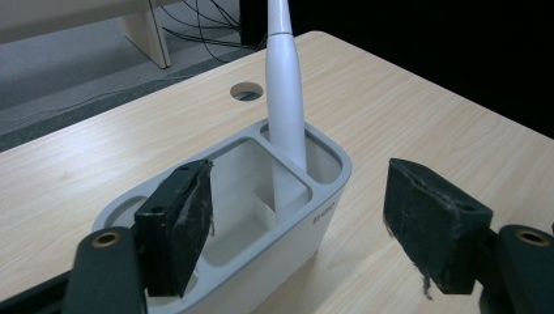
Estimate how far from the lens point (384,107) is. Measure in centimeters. 40.5
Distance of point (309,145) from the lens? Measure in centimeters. 20.8
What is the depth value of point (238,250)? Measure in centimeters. 25.4
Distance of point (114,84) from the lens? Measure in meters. 1.518
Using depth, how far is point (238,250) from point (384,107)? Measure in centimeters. 28.7
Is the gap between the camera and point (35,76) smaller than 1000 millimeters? No.
